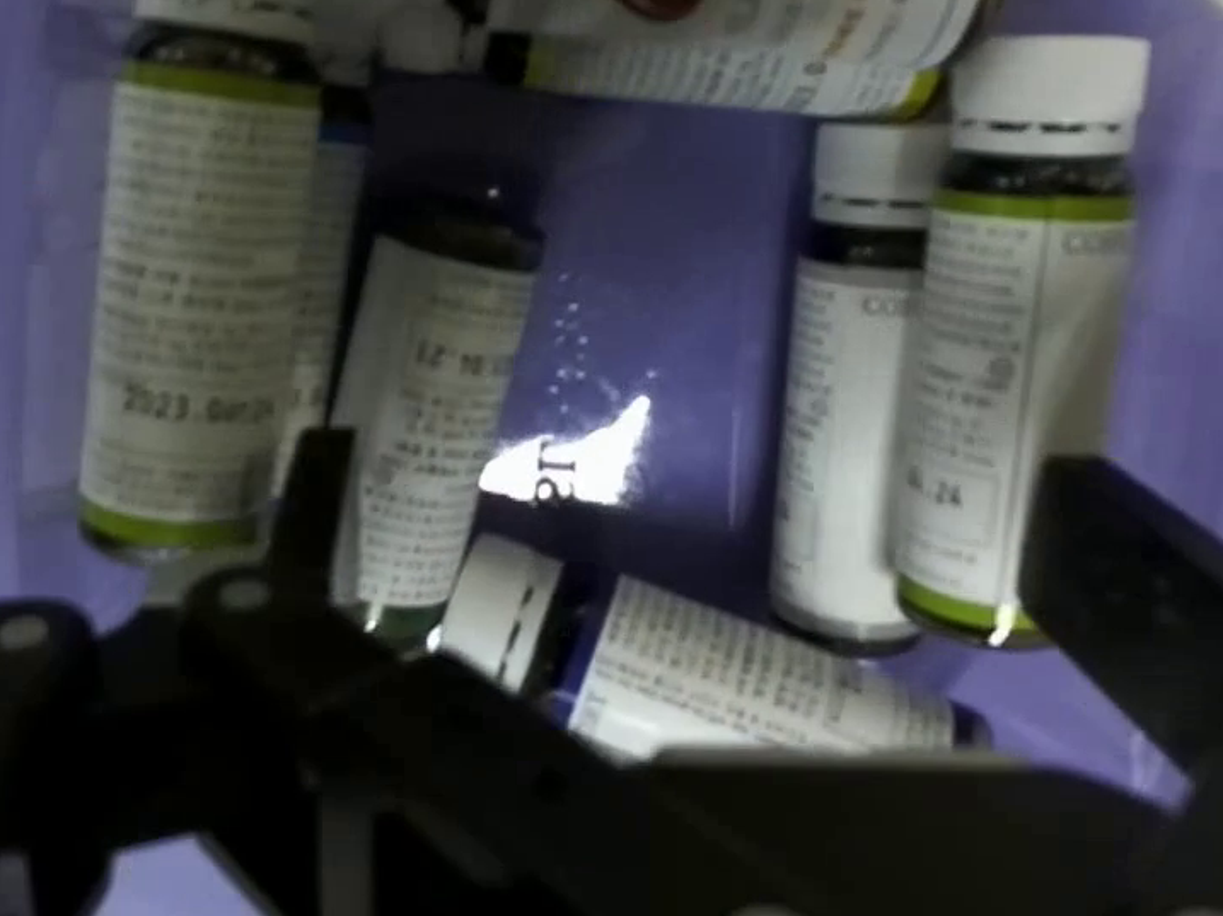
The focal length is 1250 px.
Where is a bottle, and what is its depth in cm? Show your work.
Position in the image: (1031, 226)
Edge pixels: (970, 640), (1062, 36)
Span in the image = √((1062 - 970)² + (640 - 36)²) = 611 px
Actual span ≈ 7.7 cm
Depth = focal length · actual span / span in the image = 1250 · 7.7 / 611 = 15.8 cm
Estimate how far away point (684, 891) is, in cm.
7.2
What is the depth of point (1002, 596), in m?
0.161
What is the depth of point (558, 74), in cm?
16.1
